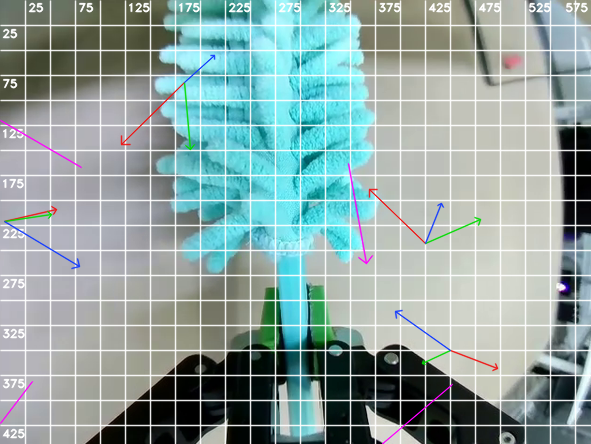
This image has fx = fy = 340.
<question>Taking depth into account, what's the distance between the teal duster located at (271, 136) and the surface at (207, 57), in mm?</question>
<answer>34 mm</answer>
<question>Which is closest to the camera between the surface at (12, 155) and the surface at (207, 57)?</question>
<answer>the surface at (207, 57)</answer>
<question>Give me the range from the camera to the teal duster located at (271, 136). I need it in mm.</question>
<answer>99 mm</answer>
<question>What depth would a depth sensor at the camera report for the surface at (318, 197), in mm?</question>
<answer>109 mm</answer>
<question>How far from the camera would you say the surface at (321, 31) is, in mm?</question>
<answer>98 mm</answer>
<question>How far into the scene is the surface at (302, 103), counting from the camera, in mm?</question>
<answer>103 mm</answer>
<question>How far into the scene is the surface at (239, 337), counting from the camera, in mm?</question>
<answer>116 mm</answer>
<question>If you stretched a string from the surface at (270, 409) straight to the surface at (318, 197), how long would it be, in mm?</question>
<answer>66 mm</answer>
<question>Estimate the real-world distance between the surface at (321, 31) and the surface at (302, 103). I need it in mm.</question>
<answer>26 mm</answer>
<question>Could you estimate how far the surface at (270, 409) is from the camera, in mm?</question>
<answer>80 mm</answer>
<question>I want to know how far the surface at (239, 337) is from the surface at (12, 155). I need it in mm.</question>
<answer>136 mm</answer>
